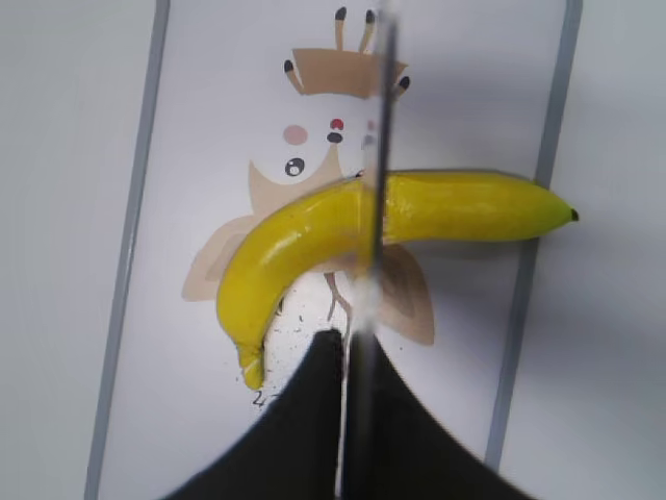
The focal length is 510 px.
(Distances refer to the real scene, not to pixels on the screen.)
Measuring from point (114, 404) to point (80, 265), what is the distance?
0.09m

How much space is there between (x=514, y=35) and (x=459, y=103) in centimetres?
4.2

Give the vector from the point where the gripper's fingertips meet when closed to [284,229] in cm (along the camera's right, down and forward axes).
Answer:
(-2.7, -3.5, 13.2)

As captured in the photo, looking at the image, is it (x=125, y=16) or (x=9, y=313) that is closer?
(x=125, y=16)

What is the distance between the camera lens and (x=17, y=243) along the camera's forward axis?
31.1 centimetres

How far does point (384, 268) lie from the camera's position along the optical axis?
277 mm

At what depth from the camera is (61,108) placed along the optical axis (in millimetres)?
299

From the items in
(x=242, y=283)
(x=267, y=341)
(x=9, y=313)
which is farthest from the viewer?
(x=9, y=313)

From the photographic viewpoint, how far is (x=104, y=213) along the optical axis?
301 mm

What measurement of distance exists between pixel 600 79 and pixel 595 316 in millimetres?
121

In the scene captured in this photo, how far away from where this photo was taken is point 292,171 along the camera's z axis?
28.1 centimetres

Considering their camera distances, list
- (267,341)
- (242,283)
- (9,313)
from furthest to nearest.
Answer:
(9,313) > (267,341) > (242,283)

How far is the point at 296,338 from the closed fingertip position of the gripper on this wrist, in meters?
0.17

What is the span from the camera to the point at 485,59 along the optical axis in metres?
0.26

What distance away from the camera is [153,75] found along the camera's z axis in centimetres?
28.8

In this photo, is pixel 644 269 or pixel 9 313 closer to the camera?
pixel 644 269

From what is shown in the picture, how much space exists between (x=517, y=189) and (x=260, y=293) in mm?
135

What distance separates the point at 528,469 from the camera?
28.1 cm

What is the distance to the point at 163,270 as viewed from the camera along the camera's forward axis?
0.29 meters

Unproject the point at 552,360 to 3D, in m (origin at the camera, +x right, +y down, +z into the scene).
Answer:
(0.116, 0.067, 0.275)

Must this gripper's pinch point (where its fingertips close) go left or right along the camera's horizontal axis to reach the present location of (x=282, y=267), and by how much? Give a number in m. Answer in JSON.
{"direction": "left", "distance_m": 0.029}

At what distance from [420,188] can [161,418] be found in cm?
20.2

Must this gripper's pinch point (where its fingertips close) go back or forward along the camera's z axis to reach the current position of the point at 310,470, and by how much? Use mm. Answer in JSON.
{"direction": "back", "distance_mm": 53}

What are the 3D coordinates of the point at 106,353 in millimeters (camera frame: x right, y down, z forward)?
(-136, 70, 306)

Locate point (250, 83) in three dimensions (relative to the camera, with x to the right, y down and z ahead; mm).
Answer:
(-47, -83, 280)

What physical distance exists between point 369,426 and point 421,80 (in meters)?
0.22

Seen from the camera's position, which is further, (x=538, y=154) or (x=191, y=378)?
(x=191, y=378)
